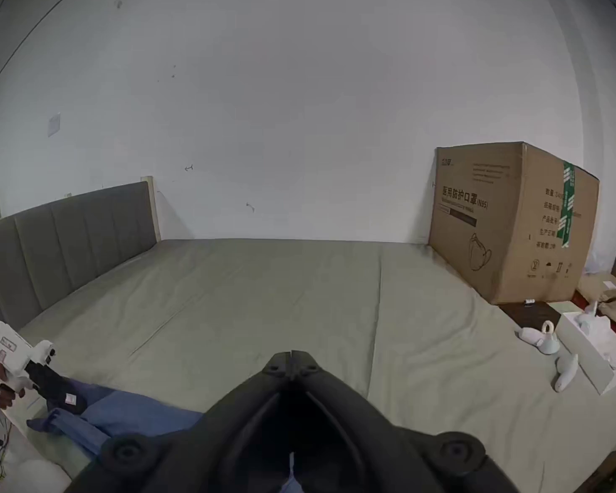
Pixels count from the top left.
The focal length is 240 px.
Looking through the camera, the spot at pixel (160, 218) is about 1210 mm away.
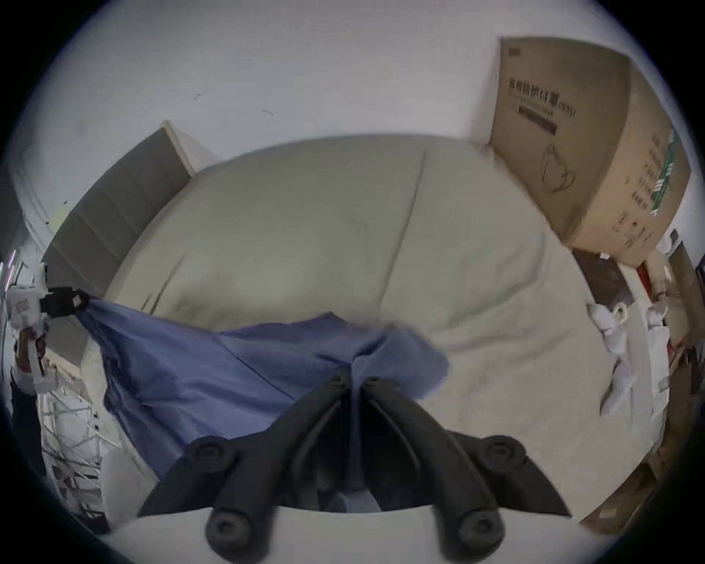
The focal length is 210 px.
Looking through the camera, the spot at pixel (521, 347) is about 224 mm away.
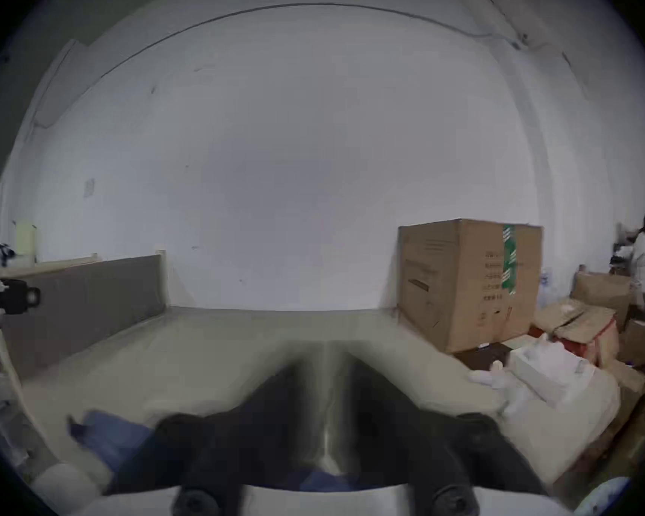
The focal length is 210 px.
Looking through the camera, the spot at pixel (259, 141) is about 1160 mm away.
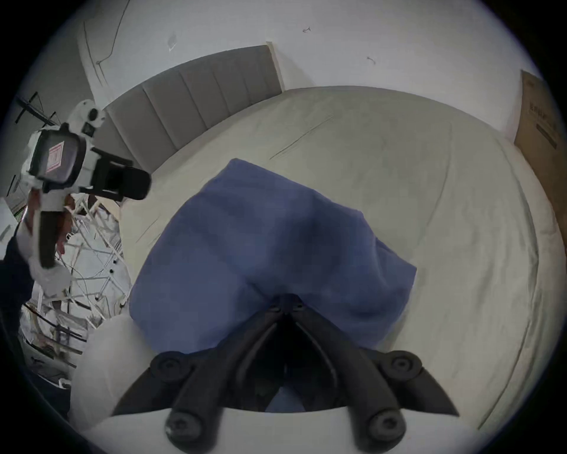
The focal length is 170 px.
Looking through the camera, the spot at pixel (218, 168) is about 306 mm away.
